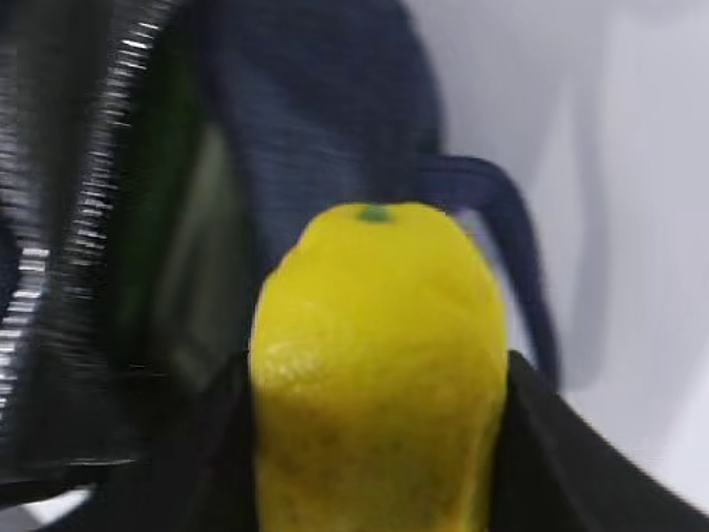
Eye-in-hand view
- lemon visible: yes
